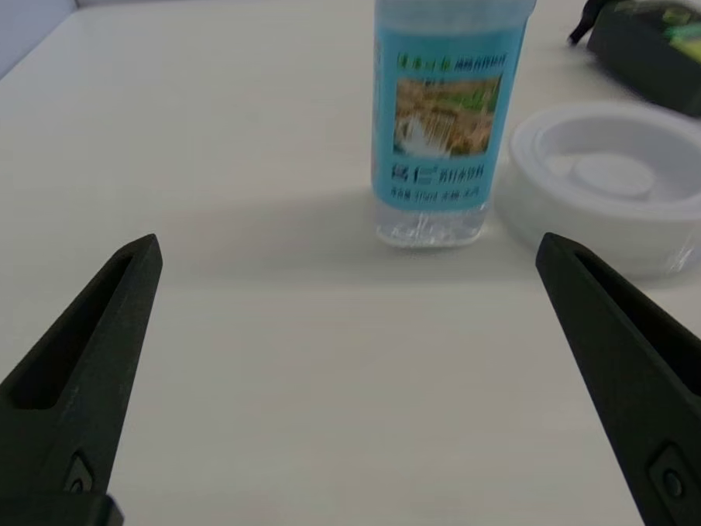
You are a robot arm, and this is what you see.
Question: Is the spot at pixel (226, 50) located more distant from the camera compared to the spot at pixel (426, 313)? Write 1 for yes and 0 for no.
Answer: 1

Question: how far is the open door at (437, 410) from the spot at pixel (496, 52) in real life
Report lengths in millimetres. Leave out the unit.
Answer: no open door in this image

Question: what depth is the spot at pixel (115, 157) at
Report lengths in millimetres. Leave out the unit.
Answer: 327

